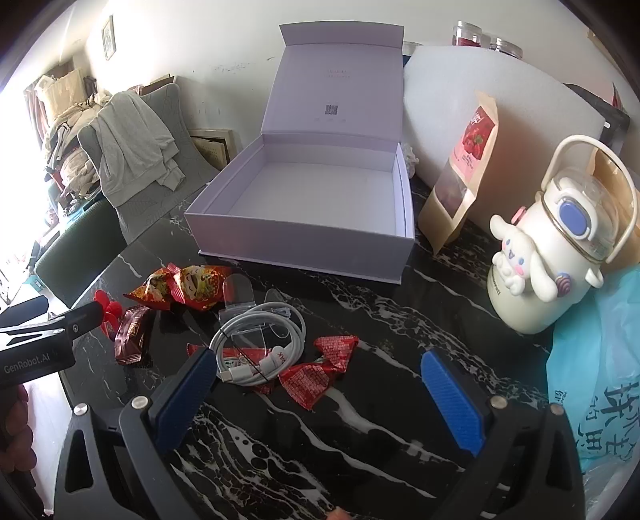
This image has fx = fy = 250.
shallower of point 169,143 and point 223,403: Point 223,403
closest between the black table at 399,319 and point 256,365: Point 256,365
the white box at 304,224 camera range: 7.9 inches
